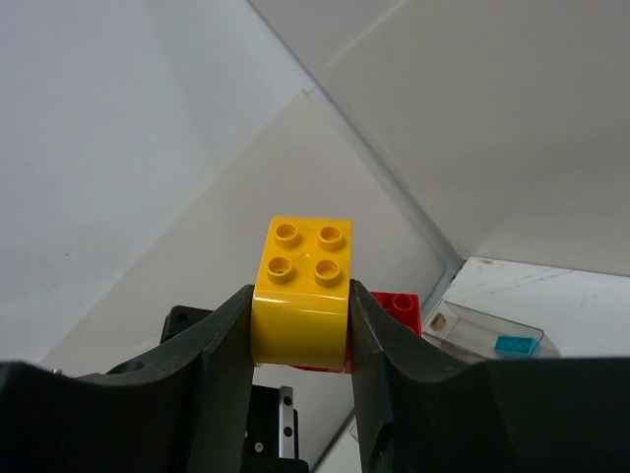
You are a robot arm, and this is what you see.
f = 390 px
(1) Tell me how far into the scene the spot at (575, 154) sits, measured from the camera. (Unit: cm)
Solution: about 50.7 centimeters
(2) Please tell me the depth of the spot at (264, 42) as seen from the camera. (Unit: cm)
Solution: about 79.1 centimeters
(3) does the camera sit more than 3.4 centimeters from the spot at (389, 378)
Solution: yep
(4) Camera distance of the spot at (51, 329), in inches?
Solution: about 25.9 inches
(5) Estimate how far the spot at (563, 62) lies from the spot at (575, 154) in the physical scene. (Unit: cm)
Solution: about 13.4 centimeters
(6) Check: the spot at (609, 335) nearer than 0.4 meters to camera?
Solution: nope
